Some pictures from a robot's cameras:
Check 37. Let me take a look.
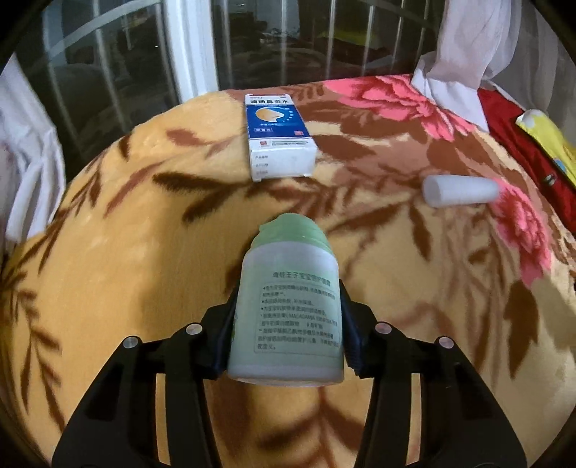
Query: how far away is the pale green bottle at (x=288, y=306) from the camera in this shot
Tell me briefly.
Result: 78 mm or so.
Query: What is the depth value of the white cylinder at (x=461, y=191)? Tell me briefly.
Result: I'd say 166 mm.
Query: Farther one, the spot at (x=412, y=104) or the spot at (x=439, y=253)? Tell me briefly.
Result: The spot at (x=412, y=104) is the more distant one.
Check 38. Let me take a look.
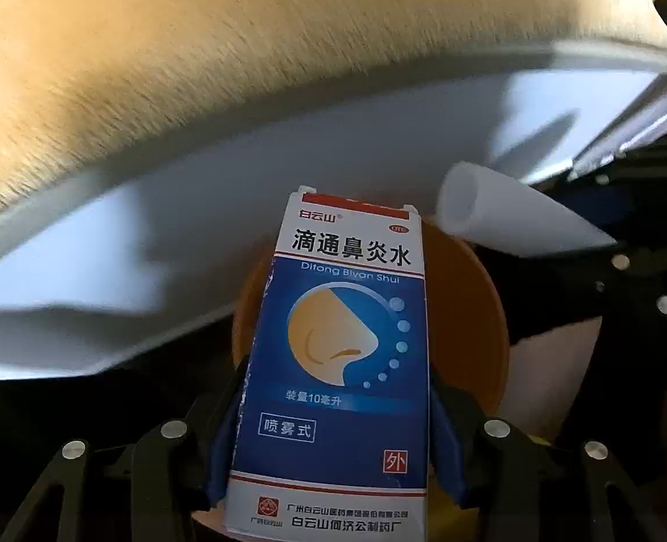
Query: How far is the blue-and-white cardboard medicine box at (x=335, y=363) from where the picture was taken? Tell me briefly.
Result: Close to 92 mm.
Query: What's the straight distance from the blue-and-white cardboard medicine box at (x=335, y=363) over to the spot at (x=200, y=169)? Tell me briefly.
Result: It's about 127 mm.
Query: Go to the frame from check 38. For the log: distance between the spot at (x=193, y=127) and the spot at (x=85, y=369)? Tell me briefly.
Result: Approximately 400 mm.
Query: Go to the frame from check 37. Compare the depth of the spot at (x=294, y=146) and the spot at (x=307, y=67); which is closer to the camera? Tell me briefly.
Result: The spot at (x=294, y=146), it seems.
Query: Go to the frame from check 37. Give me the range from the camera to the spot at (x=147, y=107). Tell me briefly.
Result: About 290 mm.
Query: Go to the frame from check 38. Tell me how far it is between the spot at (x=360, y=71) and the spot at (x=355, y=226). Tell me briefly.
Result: Looks like 58 mm.
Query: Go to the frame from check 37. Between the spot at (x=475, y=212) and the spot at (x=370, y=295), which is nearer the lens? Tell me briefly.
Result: The nearer one is the spot at (x=370, y=295).
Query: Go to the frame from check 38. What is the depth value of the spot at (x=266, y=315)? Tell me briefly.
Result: Around 100 mm.
